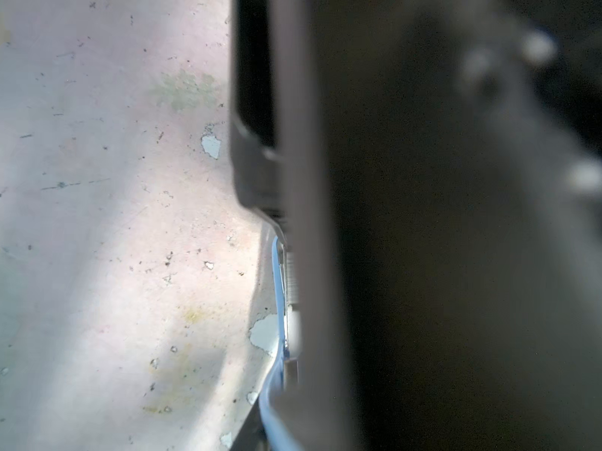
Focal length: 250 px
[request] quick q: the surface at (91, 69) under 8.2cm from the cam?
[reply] Nope
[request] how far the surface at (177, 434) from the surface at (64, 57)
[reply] About 18.8cm
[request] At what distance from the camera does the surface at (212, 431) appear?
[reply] About 12.6cm
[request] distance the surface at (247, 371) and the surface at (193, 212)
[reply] About 8.4cm
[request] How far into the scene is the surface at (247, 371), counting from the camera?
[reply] About 13.1cm
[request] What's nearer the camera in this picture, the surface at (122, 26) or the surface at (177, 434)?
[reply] The surface at (177, 434)
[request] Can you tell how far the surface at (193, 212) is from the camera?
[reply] About 13.7cm
